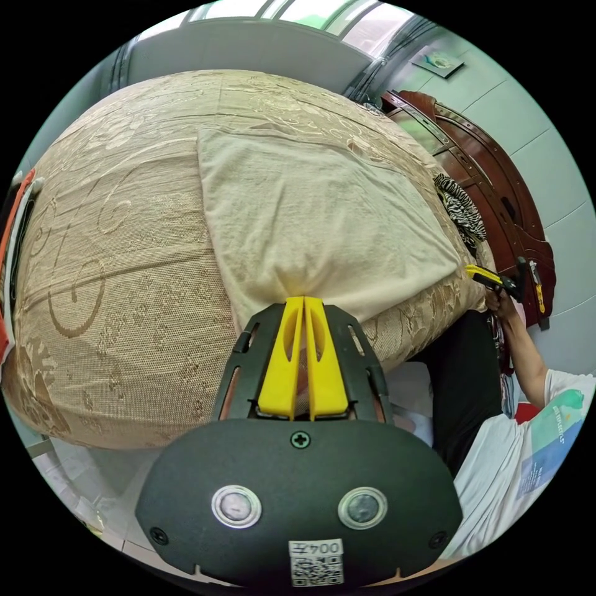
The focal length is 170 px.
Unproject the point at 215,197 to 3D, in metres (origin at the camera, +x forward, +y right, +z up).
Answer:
(0.185, -0.111, 0.136)

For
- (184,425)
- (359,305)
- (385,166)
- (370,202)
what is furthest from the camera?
(385,166)

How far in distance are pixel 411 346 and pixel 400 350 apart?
1.84 inches

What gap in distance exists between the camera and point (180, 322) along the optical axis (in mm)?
150

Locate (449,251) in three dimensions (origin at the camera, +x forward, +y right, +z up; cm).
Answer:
(43.8, 48.1, 17.2)

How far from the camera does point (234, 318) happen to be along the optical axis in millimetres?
167

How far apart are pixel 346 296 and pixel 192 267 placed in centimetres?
18.9

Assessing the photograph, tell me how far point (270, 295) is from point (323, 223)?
0.14 m

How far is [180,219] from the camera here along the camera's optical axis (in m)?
0.18

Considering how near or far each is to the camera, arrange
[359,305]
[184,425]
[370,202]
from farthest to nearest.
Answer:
[370,202] > [359,305] > [184,425]

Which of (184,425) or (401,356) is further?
(401,356)

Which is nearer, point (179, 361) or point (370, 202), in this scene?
point (179, 361)

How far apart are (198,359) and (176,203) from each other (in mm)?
206

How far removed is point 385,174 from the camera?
42.3cm

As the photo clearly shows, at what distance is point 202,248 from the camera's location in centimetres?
18.0

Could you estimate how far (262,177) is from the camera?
228mm

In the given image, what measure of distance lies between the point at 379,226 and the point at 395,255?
0.215 ft

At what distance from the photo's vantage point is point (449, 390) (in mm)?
391

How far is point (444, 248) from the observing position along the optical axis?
42.7 cm

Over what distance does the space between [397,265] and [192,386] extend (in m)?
0.35

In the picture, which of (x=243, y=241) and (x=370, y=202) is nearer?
(x=243, y=241)

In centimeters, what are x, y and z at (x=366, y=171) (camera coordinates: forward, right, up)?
(37.1, 17.2, 35.2)

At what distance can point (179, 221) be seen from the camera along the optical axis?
176mm
